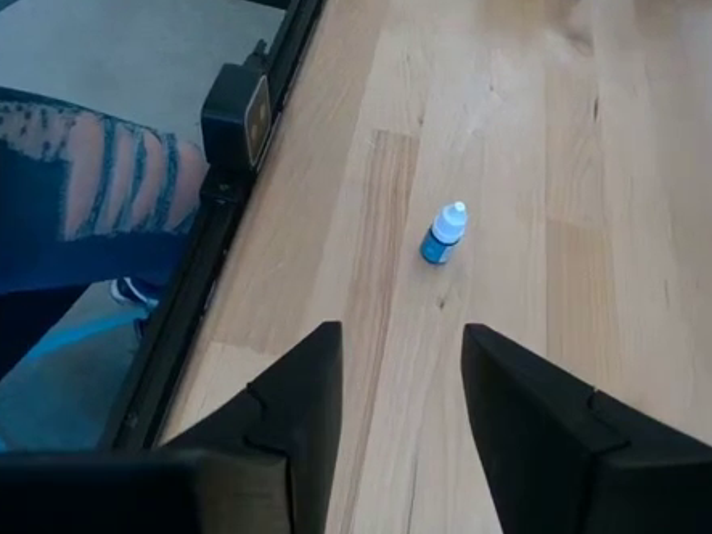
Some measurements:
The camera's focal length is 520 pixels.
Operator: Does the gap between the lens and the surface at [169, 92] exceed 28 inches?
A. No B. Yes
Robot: B.
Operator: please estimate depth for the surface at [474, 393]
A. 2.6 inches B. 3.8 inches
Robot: B.
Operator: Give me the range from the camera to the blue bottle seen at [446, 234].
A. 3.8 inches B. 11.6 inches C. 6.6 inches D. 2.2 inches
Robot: B.
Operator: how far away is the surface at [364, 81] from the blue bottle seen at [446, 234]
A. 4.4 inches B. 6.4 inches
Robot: B.
